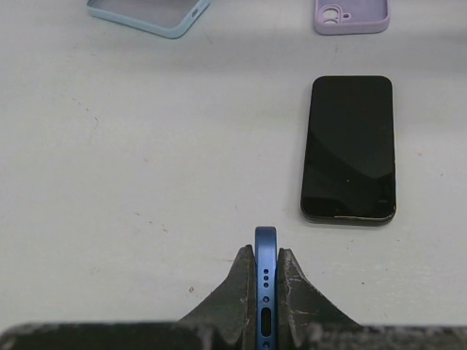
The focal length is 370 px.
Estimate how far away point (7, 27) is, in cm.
46.8
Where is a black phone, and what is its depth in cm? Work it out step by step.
Location: (349, 148)
Endpoints: (305, 149), (394, 149)
Apparent size = 394 − 305 = 89 px
Actual size ≈ 7.1 cm
Depth = focal length × actual size ÷ apparent size = 370 × 7.1 ÷ 89 = 29.5 cm
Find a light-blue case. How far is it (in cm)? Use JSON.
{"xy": [148, 3], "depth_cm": 44.0}
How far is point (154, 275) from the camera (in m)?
0.28
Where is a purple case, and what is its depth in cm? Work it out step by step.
Location: (350, 7)
Endpoints: (314, 9), (389, 9)
Apparent size = 389 − 314 = 75 px
Actual size ≈ 7.6 cm
Depth = focal length × actual size ÷ apparent size = 370 × 7.6 ÷ 75 = 37.5 cm
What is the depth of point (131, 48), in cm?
41.2
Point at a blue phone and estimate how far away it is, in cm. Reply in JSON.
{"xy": [265, 311], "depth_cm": 11.4}
